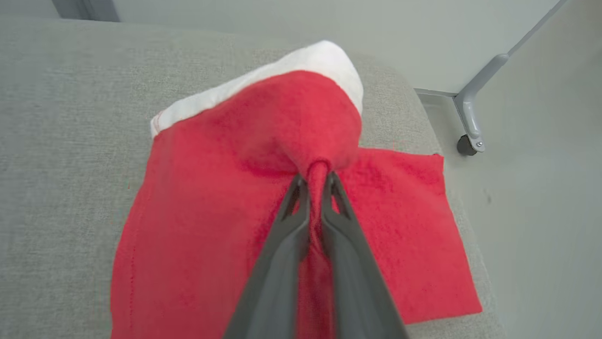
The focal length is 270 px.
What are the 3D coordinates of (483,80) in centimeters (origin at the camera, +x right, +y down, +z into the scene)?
(51.9, -25.3, 74.2)

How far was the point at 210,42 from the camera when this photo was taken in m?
0.28

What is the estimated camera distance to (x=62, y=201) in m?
0.18

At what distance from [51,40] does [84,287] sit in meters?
0.23

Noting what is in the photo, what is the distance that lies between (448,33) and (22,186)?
787 millimetres

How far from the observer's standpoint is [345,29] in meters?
0.61

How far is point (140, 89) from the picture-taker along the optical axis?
234mm

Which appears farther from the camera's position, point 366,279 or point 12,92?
point 12,92

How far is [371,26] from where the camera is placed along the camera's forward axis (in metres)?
0.60

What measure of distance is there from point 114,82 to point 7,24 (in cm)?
13.4

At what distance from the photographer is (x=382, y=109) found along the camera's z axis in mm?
299

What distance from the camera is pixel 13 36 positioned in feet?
0.77

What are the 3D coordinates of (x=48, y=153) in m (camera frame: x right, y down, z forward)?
(-0.181, -0.011, 0.191)

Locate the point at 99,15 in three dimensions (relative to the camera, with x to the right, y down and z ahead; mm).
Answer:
(-412, -314, 529)

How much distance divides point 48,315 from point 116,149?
11.1 centimetres

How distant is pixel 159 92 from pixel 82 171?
88 mm

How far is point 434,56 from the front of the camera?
69.3 cm

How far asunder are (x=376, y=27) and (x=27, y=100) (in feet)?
2.04

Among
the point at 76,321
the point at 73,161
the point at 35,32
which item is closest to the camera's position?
the point at 76,321

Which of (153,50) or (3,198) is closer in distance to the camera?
(3,198)

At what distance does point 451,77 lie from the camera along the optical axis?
767mm

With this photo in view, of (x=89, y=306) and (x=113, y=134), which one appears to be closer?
(x=89, y=306)

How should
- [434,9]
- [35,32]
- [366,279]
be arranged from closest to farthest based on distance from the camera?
[366,279] → [35,32] → [434,9]
